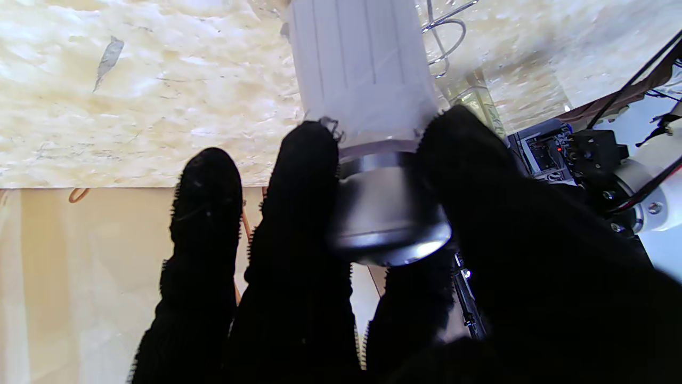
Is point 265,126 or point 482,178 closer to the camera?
point 482,178

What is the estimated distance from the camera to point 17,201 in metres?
0.33

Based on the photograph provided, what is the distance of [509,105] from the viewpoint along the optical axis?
0.54 meters

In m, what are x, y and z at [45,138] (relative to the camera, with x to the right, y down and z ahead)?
(-0.262, -0.048, 0.266)

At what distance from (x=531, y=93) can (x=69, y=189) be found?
0.73 meters

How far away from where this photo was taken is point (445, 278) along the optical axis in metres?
0.11

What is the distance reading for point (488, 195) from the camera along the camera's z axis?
66 millimetres

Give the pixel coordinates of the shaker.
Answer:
(362, 75)

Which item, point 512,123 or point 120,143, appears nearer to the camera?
point 120,143

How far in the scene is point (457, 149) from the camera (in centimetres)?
7.5

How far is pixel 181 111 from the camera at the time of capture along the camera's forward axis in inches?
11.28

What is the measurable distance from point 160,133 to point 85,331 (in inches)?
9.60

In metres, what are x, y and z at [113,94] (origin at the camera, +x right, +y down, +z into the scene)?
(-0.175, -0.079, 0.236)

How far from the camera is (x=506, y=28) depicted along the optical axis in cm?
29.8

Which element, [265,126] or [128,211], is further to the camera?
[128,211]

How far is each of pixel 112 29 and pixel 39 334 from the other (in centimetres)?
32.5

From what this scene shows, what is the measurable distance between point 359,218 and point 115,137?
31.4cm

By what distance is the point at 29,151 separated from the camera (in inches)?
10.88
